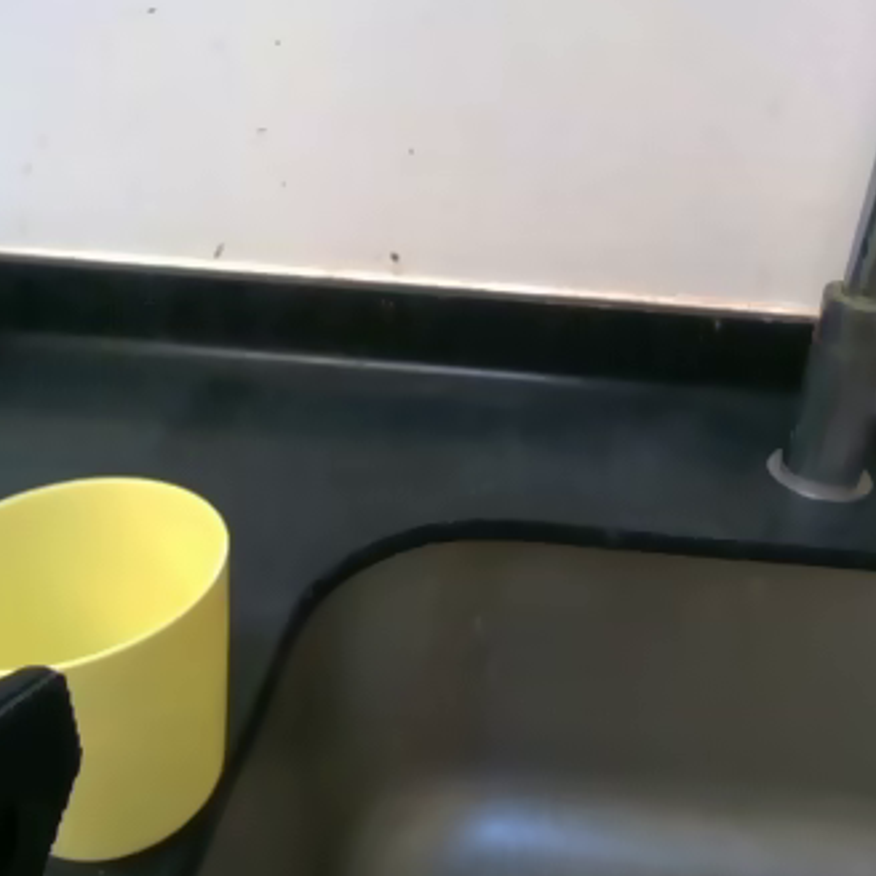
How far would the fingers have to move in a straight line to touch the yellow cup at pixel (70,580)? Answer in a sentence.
From the end effector fingertips to the yellow cup at pixel (70,580) it is 20.0 cm.
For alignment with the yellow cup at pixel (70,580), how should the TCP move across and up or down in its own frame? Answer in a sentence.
It's 12.7 cm left and 8.3 cm down in the gripper's frame.
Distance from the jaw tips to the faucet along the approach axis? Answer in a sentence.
Ignoring sideways offset, the faucet is ahead of the fingertips along the gripper's axis by 28.0 cm.
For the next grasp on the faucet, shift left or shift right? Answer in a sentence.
The lateral correction needed for the faucet is to the right.
